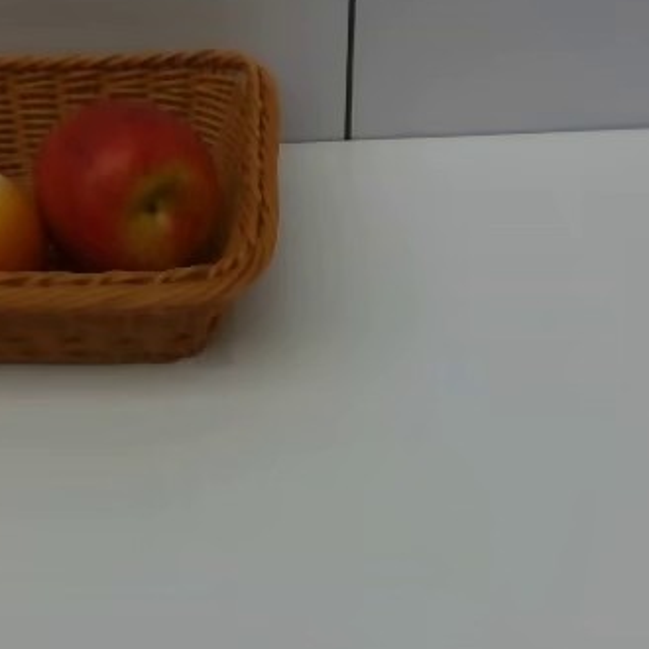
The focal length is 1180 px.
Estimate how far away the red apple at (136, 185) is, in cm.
54.2
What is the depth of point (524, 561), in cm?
47.4
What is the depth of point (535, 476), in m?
0.505
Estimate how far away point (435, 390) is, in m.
0.544
